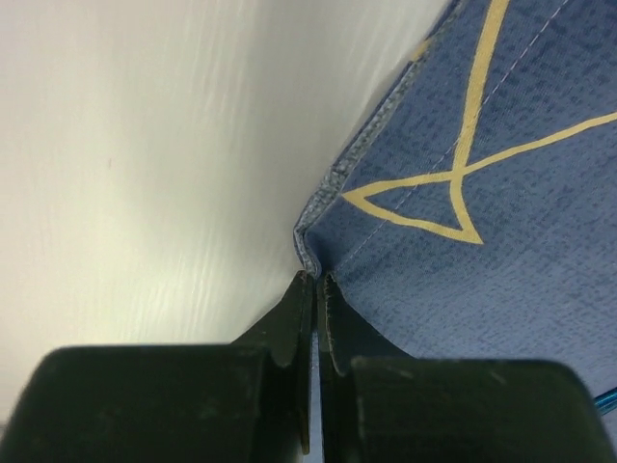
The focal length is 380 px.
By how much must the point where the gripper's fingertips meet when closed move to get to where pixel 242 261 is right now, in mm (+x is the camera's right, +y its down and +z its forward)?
(-29, -7, 2)

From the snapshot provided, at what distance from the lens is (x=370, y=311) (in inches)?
5.88

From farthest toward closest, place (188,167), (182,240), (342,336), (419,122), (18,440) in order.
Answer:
(182,240)
(188,167)
(419,122)
(342,336)
(18,440)

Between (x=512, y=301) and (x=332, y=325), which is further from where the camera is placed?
(x=512, y=301)

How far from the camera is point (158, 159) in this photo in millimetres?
128

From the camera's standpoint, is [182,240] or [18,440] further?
[182,240]

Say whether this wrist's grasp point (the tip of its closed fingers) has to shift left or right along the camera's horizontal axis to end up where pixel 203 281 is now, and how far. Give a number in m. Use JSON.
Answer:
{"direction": "left", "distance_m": 0.048}

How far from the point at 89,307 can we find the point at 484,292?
0.179m

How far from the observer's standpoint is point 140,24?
0.104 m

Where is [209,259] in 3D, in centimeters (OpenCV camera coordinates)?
(-4.2, 1.1, 15.3)

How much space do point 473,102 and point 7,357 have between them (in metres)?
0.276

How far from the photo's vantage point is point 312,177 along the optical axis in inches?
4.87

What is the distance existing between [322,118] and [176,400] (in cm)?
9.5

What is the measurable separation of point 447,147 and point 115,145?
0.356 feet

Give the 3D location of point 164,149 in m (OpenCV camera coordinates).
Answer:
(-0.050, -0.028, 0.126)

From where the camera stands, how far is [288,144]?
118 mm

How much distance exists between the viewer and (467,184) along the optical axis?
0.116 metres

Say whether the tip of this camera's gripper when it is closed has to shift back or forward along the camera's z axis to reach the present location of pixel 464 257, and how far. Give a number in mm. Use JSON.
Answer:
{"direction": "back", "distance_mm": 18}

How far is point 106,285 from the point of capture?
0.561ft

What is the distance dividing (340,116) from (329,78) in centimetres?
1.1

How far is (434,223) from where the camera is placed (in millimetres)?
125

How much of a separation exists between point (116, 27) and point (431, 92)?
90mm

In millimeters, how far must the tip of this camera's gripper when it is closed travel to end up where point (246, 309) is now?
38

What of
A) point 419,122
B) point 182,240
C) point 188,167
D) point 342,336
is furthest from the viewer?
point 182,240

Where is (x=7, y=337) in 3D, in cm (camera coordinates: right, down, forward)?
(-17.0, 5.8, 20.7)

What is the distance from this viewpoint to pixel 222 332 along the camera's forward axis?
7.05 inches
